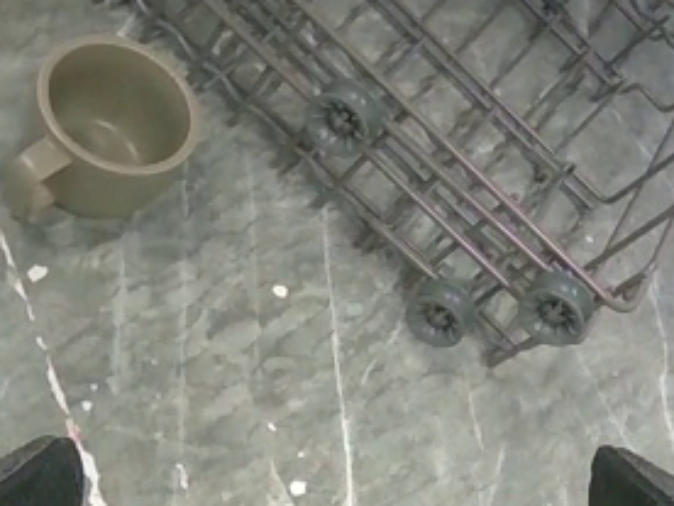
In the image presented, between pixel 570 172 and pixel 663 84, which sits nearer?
pixel 570 172

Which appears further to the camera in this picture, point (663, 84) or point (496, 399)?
point (663, 84)

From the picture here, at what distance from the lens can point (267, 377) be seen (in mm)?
426

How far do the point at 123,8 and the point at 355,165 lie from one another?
0.138 meters

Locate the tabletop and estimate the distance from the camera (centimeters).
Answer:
[333, 485], 41.6 centimeters

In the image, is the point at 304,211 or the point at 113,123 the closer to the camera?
the point at 113,123

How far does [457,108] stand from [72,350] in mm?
286

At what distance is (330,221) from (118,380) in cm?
14.6

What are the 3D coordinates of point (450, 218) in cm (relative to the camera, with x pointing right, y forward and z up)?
(6.2, 52.9, 1.8)

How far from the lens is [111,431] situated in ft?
1.244

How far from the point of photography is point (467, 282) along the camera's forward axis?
50.6 centimetres

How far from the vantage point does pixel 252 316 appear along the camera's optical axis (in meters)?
0.437

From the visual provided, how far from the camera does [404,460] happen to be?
440 mm

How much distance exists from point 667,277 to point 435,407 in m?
0.221

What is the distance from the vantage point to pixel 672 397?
1.819 feet

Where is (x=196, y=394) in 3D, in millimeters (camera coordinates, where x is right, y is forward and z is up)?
(-60, 405, -61)

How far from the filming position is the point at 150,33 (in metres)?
0.485

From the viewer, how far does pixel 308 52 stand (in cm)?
53.3
